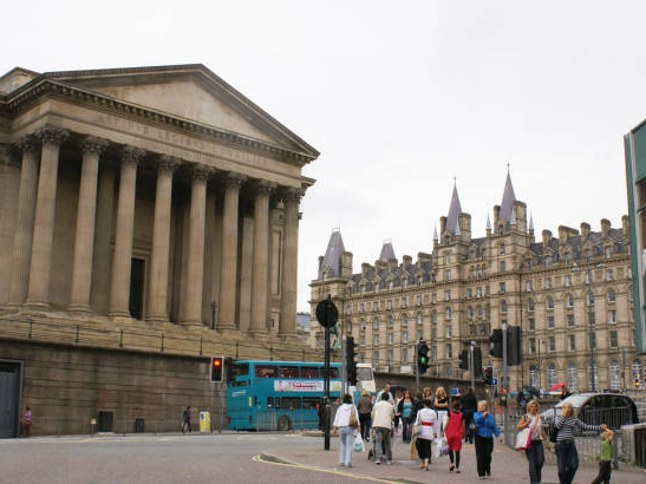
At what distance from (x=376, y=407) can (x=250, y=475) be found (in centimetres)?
438

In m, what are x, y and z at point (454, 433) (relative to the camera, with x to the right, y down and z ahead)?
(3.02, 4.43, 19.55)

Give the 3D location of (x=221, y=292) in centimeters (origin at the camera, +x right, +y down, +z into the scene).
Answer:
(-623, 308, 5190)

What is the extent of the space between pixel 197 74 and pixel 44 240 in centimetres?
1448

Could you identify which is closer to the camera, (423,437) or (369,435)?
(423,437)

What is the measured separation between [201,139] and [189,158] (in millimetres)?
1679

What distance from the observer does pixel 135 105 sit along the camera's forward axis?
47.8 meters

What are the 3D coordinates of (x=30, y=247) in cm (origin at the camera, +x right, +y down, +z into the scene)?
(-1563, 28, 4506)

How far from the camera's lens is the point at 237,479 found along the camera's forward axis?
16443 millimetres

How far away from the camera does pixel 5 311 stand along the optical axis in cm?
4337

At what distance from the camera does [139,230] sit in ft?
172

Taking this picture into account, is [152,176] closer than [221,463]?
No

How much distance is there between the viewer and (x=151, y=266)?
49.3 m

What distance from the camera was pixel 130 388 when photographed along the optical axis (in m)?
40.2

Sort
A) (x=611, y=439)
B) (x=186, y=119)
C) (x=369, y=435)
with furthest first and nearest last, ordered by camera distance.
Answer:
(x=186, y=119) → (x=369, y=435) → (x=611, y=439)

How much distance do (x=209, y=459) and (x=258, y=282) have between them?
106ft

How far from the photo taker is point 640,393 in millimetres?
73676

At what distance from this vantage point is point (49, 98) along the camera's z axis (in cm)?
4491

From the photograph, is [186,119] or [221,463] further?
[186,119]

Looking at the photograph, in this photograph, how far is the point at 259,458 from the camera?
2190 centimetres

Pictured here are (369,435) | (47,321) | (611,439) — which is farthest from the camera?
(47,321)

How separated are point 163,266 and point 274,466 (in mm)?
30083

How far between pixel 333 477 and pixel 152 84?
121 ft
